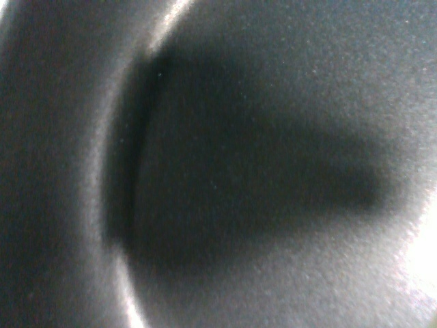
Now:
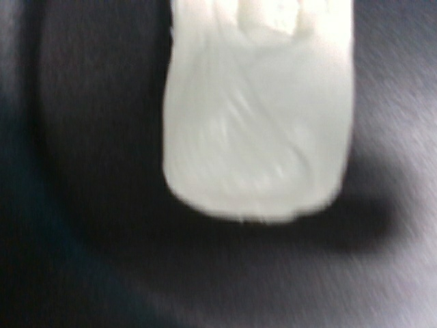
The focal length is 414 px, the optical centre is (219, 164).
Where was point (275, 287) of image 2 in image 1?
out of view
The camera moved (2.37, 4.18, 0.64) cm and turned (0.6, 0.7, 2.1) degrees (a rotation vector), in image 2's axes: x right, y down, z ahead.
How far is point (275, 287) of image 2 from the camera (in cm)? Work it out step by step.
Match in image 1: out of view, so can't triangulate
Estimated depth ≈ 11.8 cm
